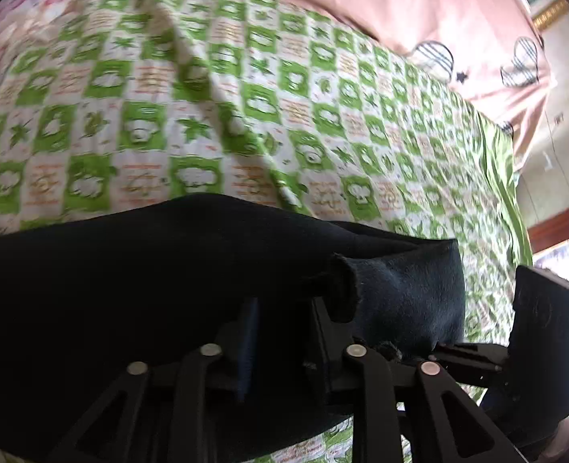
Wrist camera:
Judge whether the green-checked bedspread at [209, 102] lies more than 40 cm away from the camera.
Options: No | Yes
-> No
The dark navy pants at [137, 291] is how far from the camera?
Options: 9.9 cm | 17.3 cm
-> 9.9 cm
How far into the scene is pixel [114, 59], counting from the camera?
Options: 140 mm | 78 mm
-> 140 mm
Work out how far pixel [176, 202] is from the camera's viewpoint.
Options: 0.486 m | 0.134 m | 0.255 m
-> 0.134 m
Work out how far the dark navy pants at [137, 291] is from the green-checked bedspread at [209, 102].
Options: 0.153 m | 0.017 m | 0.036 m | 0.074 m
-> 0.153 m
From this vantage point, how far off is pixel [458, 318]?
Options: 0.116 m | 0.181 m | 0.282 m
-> 0.181 m
